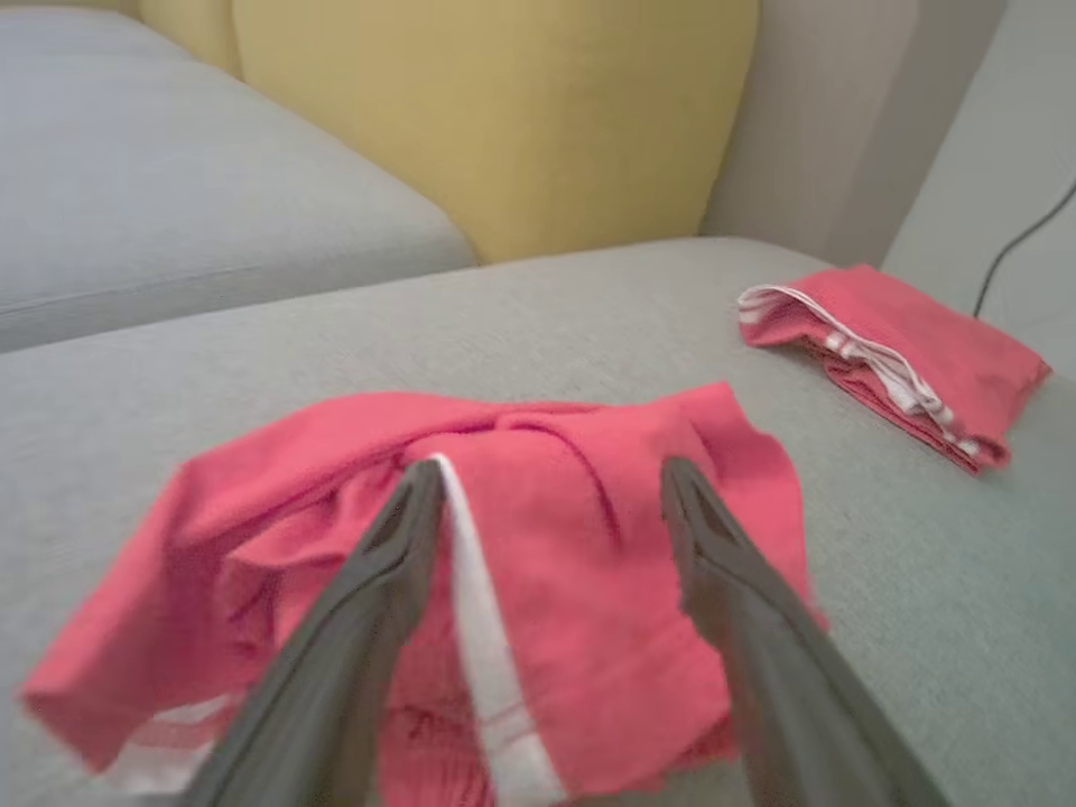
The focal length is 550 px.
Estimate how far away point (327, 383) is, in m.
0.272
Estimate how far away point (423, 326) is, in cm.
33.4
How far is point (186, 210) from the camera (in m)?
0.489
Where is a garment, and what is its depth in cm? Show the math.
Position in the image: (924, 362)
Edge pixels: (784, 284), (1015, 418)
Apparent size = √((1015 - 784)² + (418 - 284)²) = 267 px
True size ≈ 16.6 cm
Depth = focal length · true size / apparent size = 550 · 16.6 / 267 = 34.2 cm
